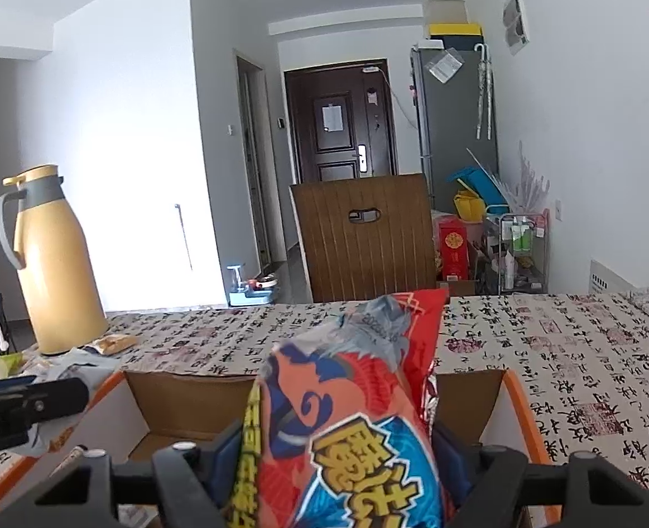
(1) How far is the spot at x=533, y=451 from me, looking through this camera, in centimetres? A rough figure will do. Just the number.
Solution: 18
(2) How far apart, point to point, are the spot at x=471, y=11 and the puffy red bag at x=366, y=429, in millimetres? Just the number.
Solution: 3705
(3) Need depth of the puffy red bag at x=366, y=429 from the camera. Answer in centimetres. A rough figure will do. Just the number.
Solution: 10
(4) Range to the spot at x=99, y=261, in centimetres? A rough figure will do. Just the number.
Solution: 296
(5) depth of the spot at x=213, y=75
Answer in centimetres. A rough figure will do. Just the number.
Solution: 282
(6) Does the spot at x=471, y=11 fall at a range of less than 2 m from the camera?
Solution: Nope
